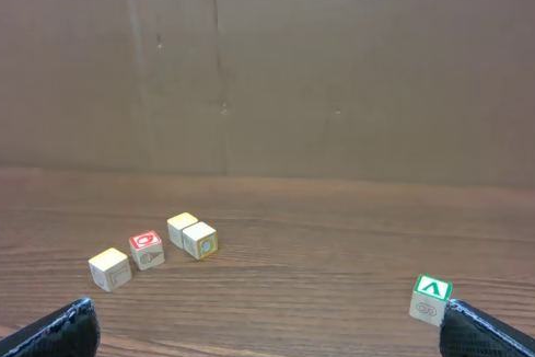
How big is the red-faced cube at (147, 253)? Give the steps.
Real size ≈ 4.1 cm
Edge pixels: (141, 233), (152, 266)
Size in the image = √((152 − 141)² + (266 − 233)²) = 35 px
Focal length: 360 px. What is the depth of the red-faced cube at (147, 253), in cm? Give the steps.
Depth = focal length × real size ÷ size in the image = 360 × 4.1 ÷ 35 = 42.2 cm
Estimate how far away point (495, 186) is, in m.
0.578
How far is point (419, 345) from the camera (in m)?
0.303
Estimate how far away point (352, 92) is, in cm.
56.3
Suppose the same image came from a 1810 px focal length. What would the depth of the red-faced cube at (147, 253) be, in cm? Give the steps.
Depth = focal length × real size ÷ size in the image = 1810 × 4.1 ÷ 35 = 212.0 cm
